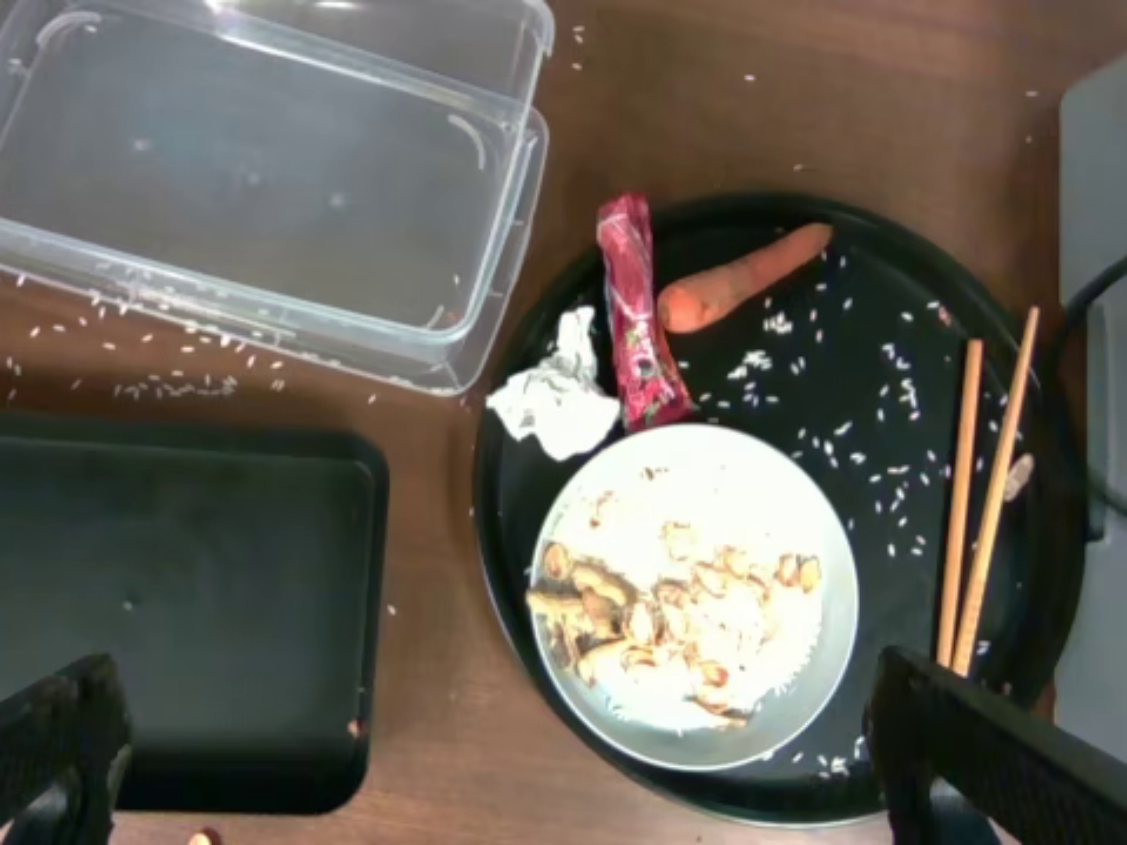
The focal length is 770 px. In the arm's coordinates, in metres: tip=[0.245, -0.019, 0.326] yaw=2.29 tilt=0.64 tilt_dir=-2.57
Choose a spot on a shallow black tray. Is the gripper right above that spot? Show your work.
Shallow black tray: at (41, 541)
Going straight down, the gripper lands at: (438, 587)
Gap right in the picture: about -0.213 m
Gap up in the picture: about 0.024 m
Picture right, in the arm's axes = (cos(yaw), sin(yaw)) = (cos(2.29), sin(2.29)) = (-0.659, 0.752)
Picture up, in the arm's axes = (-sin(yaw), cos(yaw)) = (-0.752, -0.659)
Move = gap right * picture right + gap up * picture up = -0.213 * (-0.659, 0.752) + 0.024 * (-0.752, -0.659) = (0.122, -0.176) m
New position = tip + move = (0.245, -0.019) + (0.122, -0.176) = (0.367, -0.195) m
Length of the move = sqrt(0.122^2 + (-0.176)^2) = 0.214 m
Lined up (within 0.02 m)? 0.214 >= 0.02, so no
